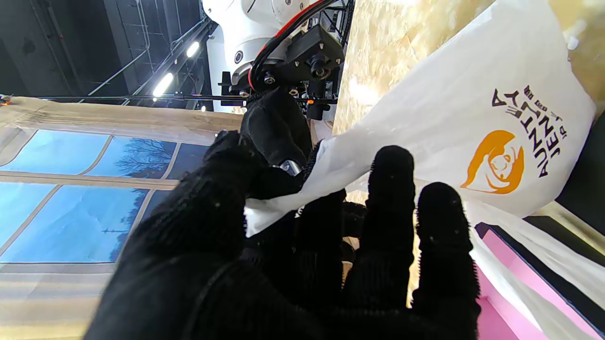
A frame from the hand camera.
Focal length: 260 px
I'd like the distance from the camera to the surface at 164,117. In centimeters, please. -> About 107.1 cm
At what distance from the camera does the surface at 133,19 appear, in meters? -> About 4.089 m
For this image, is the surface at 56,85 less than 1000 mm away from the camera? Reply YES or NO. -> NO
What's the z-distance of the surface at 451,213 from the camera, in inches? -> About 4.1 in
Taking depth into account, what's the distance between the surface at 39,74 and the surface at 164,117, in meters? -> About 3.274 m
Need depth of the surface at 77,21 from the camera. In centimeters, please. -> About 340.9 cm
